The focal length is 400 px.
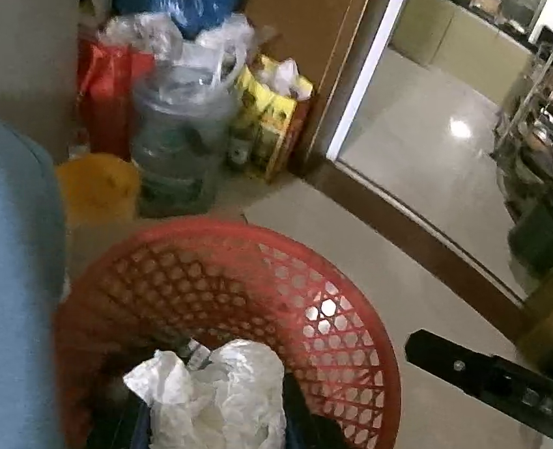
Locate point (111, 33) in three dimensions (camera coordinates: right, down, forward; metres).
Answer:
(-0.399, -0.512, 0.893)

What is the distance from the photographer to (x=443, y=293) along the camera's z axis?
4.038ft

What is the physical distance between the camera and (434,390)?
0.93 metres

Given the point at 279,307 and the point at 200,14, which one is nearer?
the point at 279,307

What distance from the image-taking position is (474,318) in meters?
1.20

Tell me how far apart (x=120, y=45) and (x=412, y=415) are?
3.863 feet

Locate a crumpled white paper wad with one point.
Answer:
[219,421]

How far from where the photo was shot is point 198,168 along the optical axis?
0.98 m

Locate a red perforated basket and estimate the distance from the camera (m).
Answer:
[329, 356], 0.325 m

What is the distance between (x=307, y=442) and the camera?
0.264 ft

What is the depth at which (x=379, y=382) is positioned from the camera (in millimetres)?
274

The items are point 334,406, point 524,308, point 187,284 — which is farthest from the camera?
point 524,308

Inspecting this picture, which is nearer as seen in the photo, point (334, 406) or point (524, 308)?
point (334, 406)

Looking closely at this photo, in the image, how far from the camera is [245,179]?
129.3cm

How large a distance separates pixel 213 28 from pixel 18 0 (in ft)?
2.04

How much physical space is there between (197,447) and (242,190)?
117.7 centimetres

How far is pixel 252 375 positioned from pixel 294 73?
119.2cm

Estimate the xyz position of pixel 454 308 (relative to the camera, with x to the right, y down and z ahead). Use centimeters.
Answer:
(59.0, 25.1, 119.6)

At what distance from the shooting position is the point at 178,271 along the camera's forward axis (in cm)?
32.2
